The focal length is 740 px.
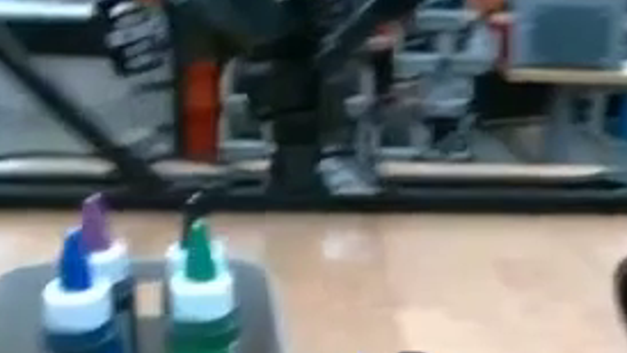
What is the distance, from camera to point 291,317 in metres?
0.504

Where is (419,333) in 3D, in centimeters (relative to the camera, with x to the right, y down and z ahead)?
(7.1, 10.5, 48.6)

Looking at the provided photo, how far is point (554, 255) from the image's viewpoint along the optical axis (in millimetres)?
622

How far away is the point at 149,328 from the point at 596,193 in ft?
1.705

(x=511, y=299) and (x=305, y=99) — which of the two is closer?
(x=511, y=299)

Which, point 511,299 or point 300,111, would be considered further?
point 300,111

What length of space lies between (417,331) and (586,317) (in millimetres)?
127

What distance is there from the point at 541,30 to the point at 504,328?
1.890 meters

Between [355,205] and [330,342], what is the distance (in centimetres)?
25.7

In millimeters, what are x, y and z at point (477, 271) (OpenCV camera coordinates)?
(131, 77, 586)

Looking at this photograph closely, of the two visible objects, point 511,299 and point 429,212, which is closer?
point 511,299

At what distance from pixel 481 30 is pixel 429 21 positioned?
168mm

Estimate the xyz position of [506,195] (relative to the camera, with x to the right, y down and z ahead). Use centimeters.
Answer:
(19.2, 2.1, 73.3)

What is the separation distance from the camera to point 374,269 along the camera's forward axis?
0.587 m

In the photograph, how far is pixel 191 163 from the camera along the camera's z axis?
31.68 inches

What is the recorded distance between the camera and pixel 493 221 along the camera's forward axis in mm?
702

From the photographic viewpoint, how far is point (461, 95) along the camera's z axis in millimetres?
2248

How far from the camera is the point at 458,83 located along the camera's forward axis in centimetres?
223.9

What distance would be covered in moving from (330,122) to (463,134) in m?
1.652

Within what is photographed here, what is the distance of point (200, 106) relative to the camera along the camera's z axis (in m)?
2.491

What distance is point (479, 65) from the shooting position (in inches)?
87.53
